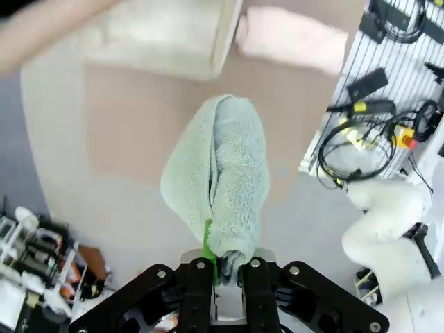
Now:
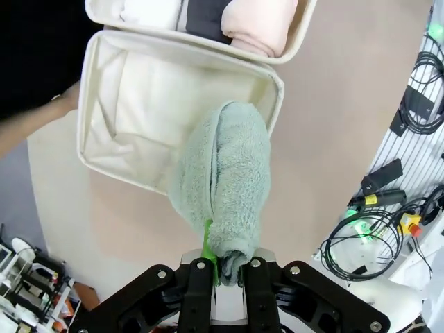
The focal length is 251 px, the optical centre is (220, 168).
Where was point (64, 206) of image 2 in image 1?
[64, 163]
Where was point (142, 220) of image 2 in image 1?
[135, 122]
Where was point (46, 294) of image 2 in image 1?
[51, 258]
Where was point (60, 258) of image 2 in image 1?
[63, 221]
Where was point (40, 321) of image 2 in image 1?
[47, 286]
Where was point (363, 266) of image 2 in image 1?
[360, 169]
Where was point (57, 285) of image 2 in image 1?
[61, 250]
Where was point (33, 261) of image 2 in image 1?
[37, 226]
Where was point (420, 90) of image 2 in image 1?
[393, 4]
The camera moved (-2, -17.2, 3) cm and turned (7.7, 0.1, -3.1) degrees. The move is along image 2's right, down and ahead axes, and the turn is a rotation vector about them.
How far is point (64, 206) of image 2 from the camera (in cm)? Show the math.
Match in image 1: (64, 163)
Lens distortion: too large to triangulate
Depth ~ 172.8 cm
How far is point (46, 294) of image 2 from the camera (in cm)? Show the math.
Match in image 1: (51, 258)
Lens distortion: too large to triangulate
Depth ~ 184.4 cm
